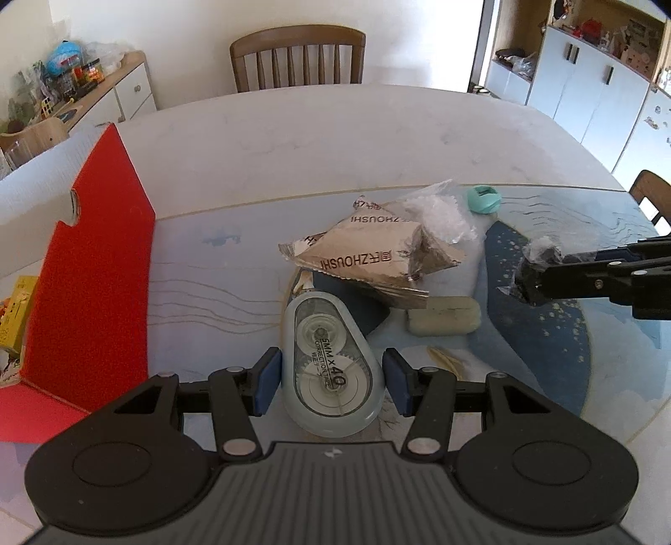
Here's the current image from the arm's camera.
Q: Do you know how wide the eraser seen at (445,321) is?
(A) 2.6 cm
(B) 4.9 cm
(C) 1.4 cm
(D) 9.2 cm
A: A
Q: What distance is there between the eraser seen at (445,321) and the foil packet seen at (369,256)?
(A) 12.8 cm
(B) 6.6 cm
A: B
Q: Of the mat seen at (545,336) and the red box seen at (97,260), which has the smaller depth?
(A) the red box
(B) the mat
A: A
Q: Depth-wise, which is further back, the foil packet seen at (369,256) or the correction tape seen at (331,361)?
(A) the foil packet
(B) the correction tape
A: A
